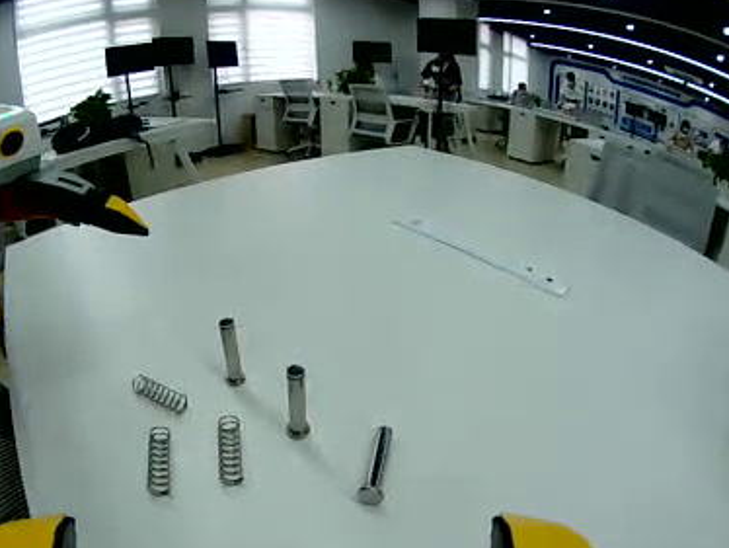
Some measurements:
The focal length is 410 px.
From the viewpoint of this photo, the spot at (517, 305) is 0.47 meters away.
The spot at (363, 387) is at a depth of 0.33 meters.
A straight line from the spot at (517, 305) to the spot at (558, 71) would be 8.41 meters long.
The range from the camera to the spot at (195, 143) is 4.51 meters.
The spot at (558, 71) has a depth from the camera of 6.78 meters.
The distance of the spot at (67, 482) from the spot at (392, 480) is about 0.23 meters.
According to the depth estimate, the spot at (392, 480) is 0.25 meters from the camera.
